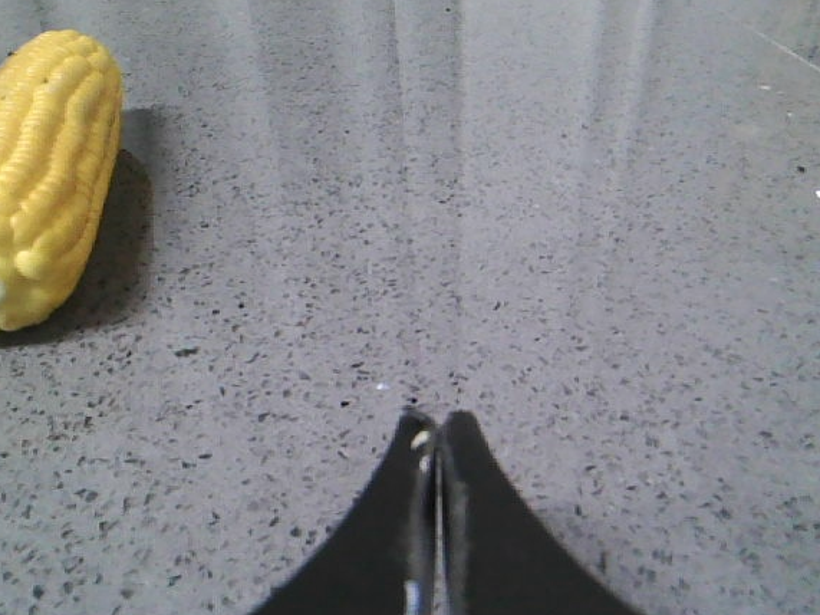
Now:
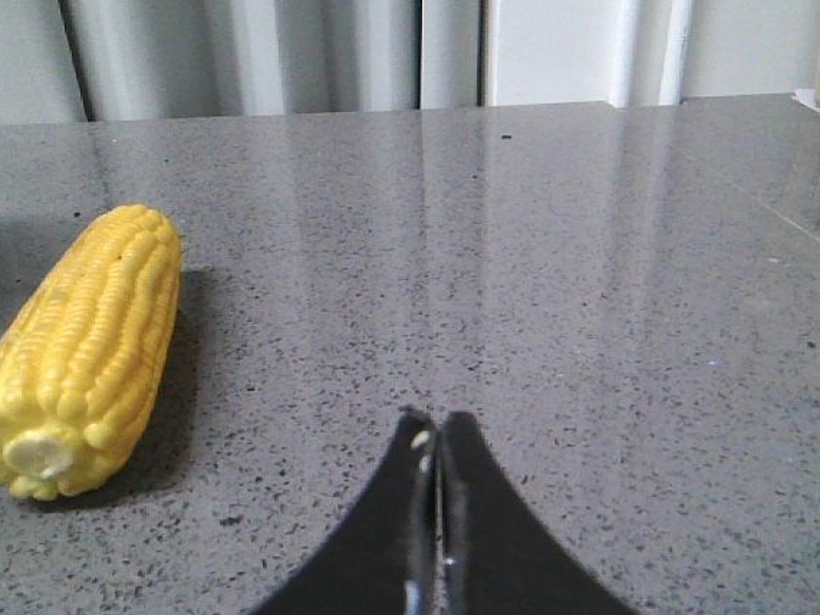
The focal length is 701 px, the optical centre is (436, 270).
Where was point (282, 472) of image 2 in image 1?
[240, 304]
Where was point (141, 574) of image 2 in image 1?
[91, 404]
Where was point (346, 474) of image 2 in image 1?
[309, 306]
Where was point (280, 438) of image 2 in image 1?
[238, 273]
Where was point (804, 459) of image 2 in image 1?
[789, 278]
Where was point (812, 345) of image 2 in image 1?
[802, 169]
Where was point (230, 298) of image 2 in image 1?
[181, 136]
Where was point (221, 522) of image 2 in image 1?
[176, 353]
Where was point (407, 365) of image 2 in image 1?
[374, 200]
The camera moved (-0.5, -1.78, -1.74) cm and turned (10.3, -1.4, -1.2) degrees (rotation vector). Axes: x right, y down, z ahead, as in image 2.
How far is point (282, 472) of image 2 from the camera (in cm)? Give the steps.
In image 1: (240, 304)
Lens distortion: small
With the camera's turn undone = (240, 304) rotated by (-10.3, 1.4, 1.2) degrees = (252, 428)
Shift in y = 428 - 472 = -44 px
Pixels from centre = 428 - 270 = 158 px
Depth = (focal length × move down - pixels from centre × move ahead) / shift = (701 × (-1.78) - 158 × (-1.74)) / (-44) = (-1247.78 - (-274.92)) / (-44) = -972.86 / (-44) = 22.1 cm
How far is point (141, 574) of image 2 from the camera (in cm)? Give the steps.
In image 1: (91, 404)
Lens distortion: small
With the camera's turn undone = (91, 404) rotated by (-10.3, 1.4, 1.2) degrees = (91, 531)
Shift in x = 91 - 141 = -50 px
Pixels from centre = 91 - 436 = -345 px
Depth = (focal length × move right - pixels from centre × move ahead) / shift = (701 × (-0.5) - (-345) × (-1.74)) / (-50) = (-350.5 - 600.3) / (-50) = -950.8 / (-50) = 19.0 cm
